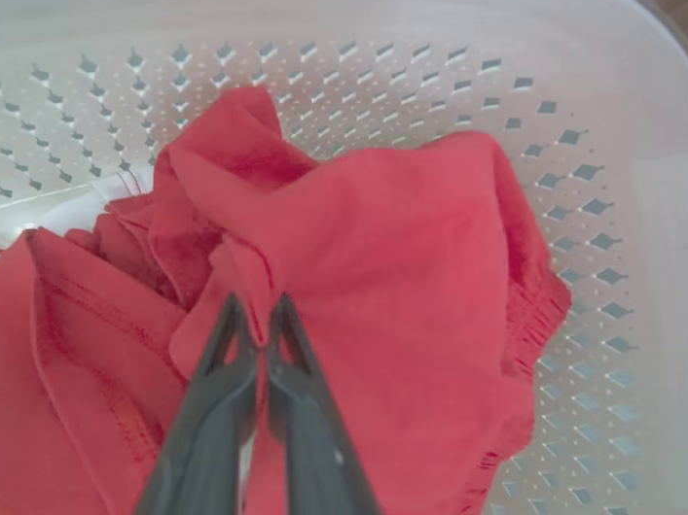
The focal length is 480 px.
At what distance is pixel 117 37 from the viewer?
143mm

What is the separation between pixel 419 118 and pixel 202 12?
0.338 feet

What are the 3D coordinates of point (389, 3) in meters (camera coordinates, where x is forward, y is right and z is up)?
(0.165, 0.014, 0.083)

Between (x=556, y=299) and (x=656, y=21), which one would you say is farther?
(x=556, y=299)

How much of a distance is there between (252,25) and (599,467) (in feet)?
0.666

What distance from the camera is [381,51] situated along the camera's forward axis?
184mm

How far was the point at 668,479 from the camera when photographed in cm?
17.1

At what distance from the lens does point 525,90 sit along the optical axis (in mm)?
187

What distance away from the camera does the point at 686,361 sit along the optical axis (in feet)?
0.550

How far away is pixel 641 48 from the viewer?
0.522 feet

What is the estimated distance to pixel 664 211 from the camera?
0.168m

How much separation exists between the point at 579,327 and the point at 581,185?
0.053 meters

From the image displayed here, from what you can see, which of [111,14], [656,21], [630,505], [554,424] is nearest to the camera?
[111,14]

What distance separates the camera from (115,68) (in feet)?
0.508

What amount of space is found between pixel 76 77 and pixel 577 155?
176mm

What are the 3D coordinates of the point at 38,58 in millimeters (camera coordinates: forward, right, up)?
(136, -94, 63)

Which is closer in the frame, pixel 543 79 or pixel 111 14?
pixel 111 14
